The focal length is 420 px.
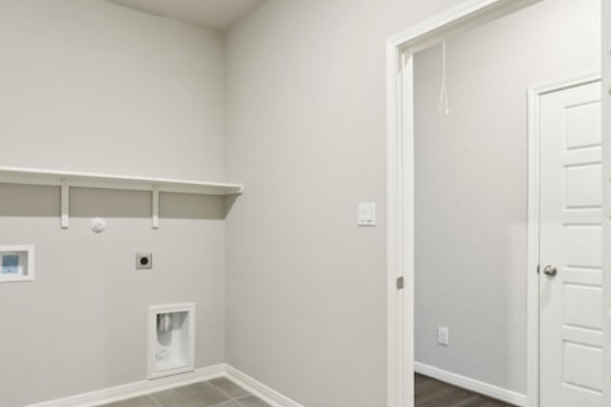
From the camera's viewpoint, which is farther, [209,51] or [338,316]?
[209,51]

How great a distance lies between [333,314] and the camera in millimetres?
2332

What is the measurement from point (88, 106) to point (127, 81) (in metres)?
0.34

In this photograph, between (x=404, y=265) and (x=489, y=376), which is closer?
(x=404, y=265)

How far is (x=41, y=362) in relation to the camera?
7.73 feet

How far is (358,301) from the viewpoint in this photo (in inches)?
86.3

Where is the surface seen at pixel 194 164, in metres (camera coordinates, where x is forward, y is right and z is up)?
(3.15, -0.85, 0.29)

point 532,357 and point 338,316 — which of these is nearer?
point 338,316

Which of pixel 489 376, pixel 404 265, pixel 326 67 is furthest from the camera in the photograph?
pixel 489 376

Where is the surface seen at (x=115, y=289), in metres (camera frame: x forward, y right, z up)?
(2.68, -1.29, -0.58)

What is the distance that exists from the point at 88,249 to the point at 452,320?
2648 mm

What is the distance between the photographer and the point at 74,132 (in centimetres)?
260

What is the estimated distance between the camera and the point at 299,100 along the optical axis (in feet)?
8.61

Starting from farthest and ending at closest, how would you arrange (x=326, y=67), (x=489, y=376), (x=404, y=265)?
1. (x=489, y=376)
2. (x=326, y=67)
3. (x=404, y=265)

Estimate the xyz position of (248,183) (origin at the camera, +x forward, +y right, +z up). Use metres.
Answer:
(3.04, -0.42, 0.14)

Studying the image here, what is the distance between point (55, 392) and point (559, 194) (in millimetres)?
3333

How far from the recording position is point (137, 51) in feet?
9.55

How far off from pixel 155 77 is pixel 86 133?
66 centimetres

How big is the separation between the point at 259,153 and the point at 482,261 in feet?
5.69

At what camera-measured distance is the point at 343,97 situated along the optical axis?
2328mm

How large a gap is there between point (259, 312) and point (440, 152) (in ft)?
6.01

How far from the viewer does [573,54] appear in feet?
8.93

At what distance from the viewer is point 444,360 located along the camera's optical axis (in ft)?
10.6
